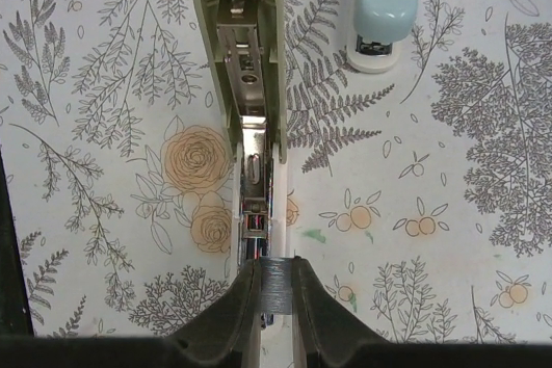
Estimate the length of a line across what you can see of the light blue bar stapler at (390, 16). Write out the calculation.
True size ≈ 2.8 cm
Opposite edges: (354, 11), (413, 20)
Size in the image = sqrt((413 - 354)^2 + (20 - 11)^2) = 60 px
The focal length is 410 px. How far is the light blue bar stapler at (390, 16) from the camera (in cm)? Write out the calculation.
Distance = focal length * true size / size in the image = 410 * 2.8 / 60 = 19.1 cm
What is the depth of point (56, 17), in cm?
24.4
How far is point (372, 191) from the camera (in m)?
0.228
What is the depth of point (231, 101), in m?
0.172
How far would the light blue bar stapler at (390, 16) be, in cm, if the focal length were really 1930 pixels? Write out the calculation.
Distance = focal length * true size / size in the image = 1930 * 2.8 / 60 = 90.1 cm
